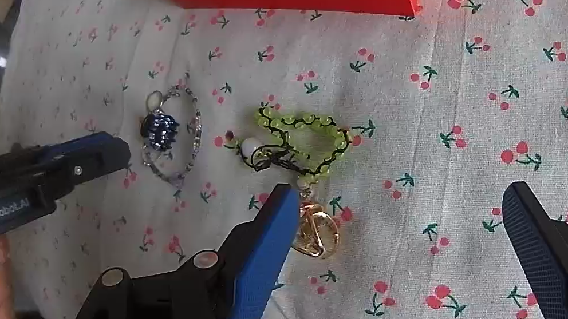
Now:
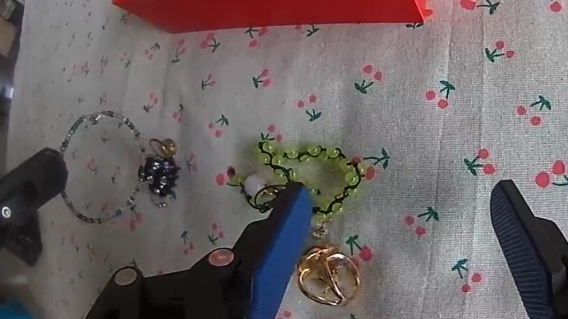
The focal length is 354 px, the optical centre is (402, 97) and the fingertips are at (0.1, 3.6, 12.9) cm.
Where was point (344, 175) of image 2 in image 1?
[334, 141]
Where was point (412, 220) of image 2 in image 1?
[390, 184]
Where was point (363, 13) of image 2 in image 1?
[363, 4]
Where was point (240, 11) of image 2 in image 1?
out of view
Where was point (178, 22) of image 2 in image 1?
out of view
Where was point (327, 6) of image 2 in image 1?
out of view
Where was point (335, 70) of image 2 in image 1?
[333, 50]
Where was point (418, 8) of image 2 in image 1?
[411, 3]
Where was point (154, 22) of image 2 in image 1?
out of view
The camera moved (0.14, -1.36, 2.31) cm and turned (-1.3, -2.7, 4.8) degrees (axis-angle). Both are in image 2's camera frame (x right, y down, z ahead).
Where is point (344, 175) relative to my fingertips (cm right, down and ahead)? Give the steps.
Match in image 1: (334, 141)
Lens distortion: small
Without the rotation = (334, 141) rotated by (1.3, 2.7, -4.8) degrees = (355, 137)
Shift in y = 137 - 175 = -38 px
Pixels from centre = 137 - 97 = 40 px
Depth = (focal length · move down - pixels from centre · move ahead) / shift = (354 · (-1.36) - 40 · 2.31) / (-38) = (-481.44 - 92.4) / (-38) = -573.84 / (-38) = 15.1 cm
Right of the camera = (x - centre x) · depth / focal length = (344 - 402) · 15.1 / 354 = -2.5 cm
Down from the camera = (y - centre y) · depth / focal length = (175 - 97) · 15.1 / 354 = 3.3 cm
Offset = (right, down, depth) - fingertips = (-2.5, 3.3, 15.1) - (0.1, 3.6, 12.9) = (-2.6, -0.3, 2.2) cm
If I closed now, would that point be between the fingertips? no
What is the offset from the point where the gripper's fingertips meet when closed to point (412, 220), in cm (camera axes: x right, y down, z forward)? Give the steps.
Match in image 1: (390, 184)
Lens distortion: too large to triangulate
Depth by eye ≈ 14.0 cm
Right of the camera ≈ 0.4 cm
Down from the camera ≈ 5.1 cm
Offset = (right, down, depth) - fingertips = (0.4, 5.1, 14.0) - (0.1, 3.6, 12.9) = (0.3, 1.5, 1.1) cm
If I closed now, would that point be between the fingertips? maybe
